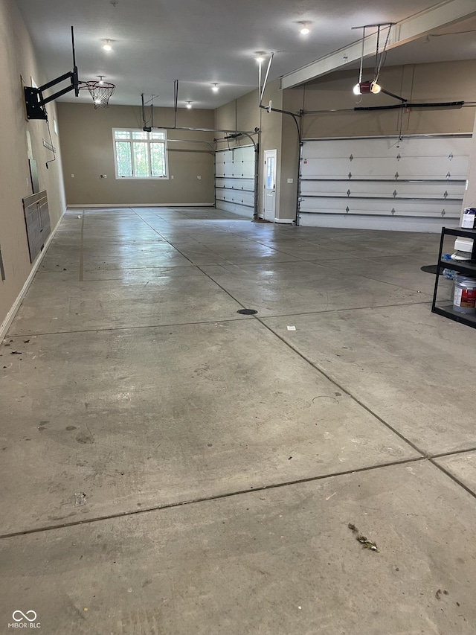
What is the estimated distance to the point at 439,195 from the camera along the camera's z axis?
36.4 ft

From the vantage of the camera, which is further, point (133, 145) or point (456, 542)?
point (133, 145)

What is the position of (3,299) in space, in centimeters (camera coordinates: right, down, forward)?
(-208, -16, 396)

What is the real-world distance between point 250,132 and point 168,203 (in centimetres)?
588

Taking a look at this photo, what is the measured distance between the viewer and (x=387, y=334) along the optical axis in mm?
4016

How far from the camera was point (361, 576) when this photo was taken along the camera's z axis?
5.17ft

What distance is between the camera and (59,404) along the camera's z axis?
2746mm

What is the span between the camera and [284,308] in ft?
15.6

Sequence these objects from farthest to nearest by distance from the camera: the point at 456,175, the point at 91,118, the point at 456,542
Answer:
the point at 91,118, the point at 456,175, the point at 456,542

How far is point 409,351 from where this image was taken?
143 inches

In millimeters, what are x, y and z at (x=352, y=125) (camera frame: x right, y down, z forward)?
(2988, -5022, 11688)

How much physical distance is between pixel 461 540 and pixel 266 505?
0.77 metres

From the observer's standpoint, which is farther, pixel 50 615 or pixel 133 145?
pixel 133 145

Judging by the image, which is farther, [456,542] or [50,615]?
[456,542]

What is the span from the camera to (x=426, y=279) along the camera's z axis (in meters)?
6.22

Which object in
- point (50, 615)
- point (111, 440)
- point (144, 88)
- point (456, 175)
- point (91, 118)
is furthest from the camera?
point (91, 118)

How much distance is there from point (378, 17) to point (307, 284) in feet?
16.7

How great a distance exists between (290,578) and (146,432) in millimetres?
1167

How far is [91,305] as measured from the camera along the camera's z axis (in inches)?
189

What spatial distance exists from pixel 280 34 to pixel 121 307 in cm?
678

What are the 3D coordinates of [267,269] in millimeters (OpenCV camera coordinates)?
(443, -729, 6734)

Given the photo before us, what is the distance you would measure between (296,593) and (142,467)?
948mm

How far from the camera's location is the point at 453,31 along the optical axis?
7.88m
